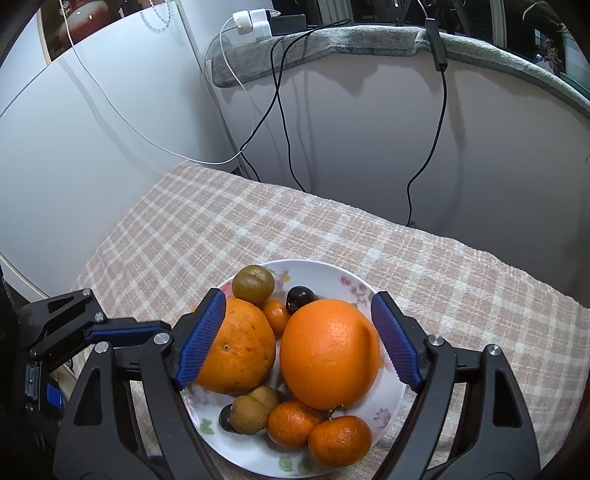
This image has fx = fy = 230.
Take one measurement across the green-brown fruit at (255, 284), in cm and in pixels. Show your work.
True size ≈ 3.2 cm
Edges: (235, 276), (272, 292)
Size in the image = √((272 - 235)² + (292 - 276)²) = 40 px
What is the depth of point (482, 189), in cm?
25.9
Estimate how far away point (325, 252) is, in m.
0.230
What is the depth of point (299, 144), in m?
0.444
